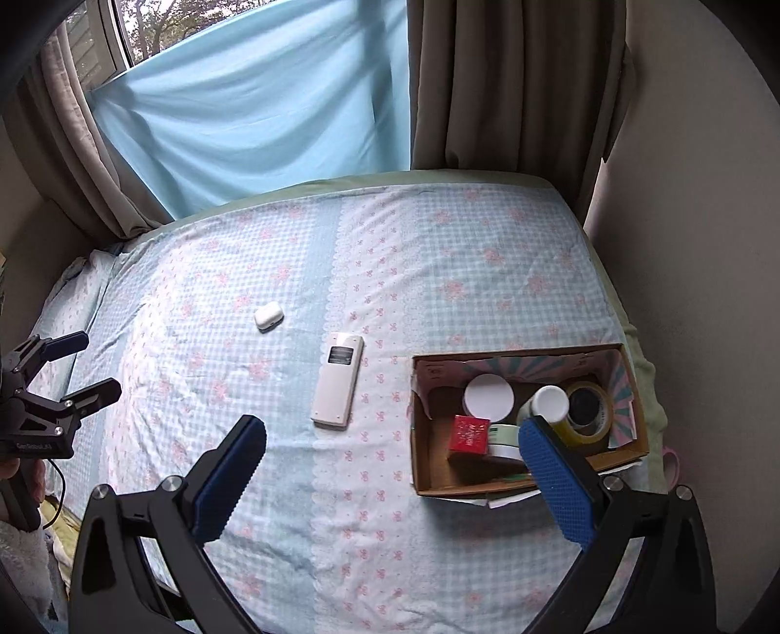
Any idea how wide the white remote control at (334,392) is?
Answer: approx. 6.1 cm
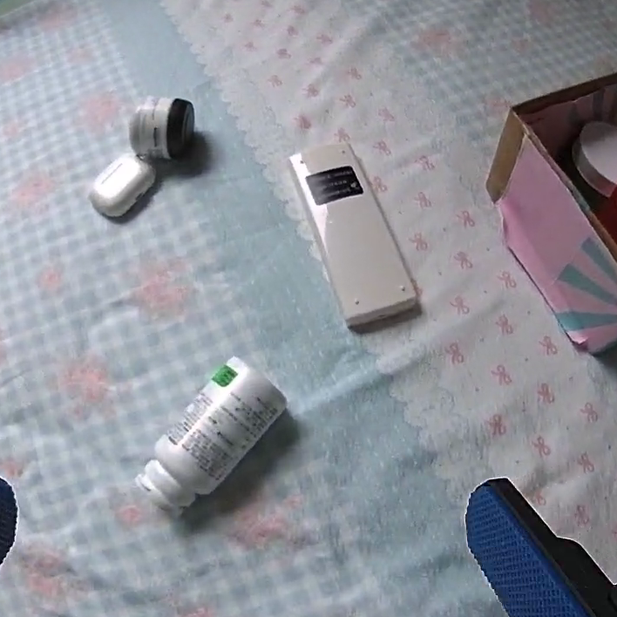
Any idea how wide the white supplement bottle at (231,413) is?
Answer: approx. 4.6 cm
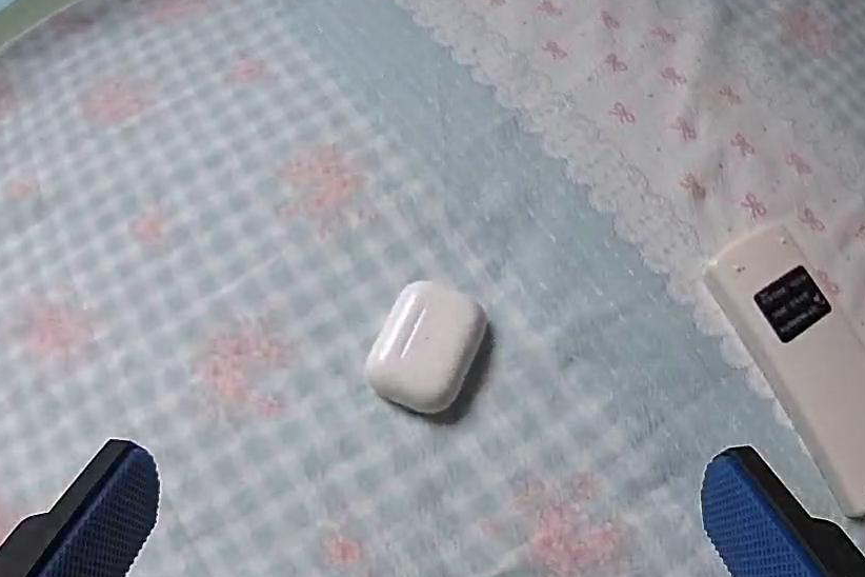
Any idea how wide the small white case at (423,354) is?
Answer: approx. 4.2 cm
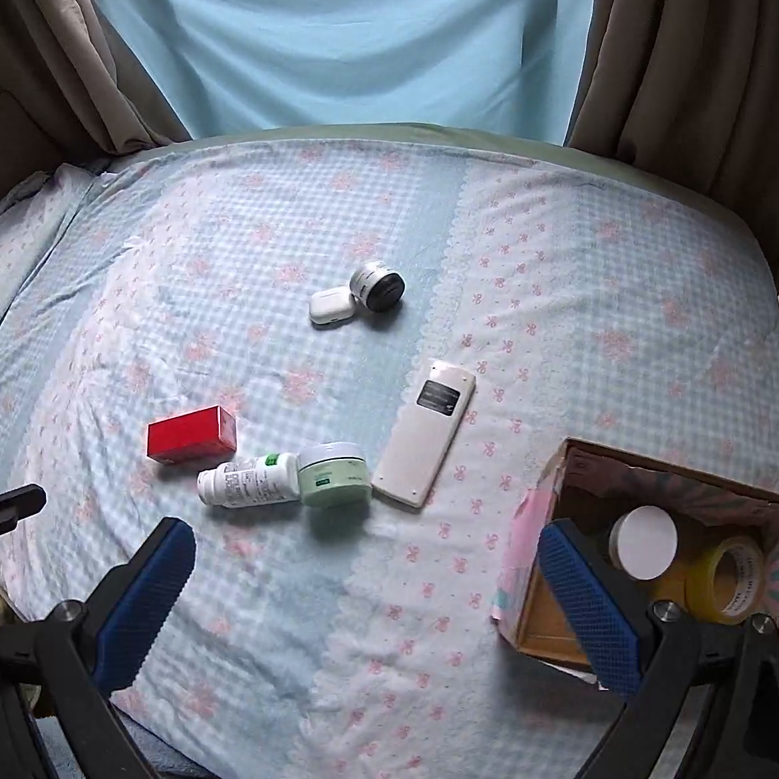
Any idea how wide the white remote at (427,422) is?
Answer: approx. 6.0 cm
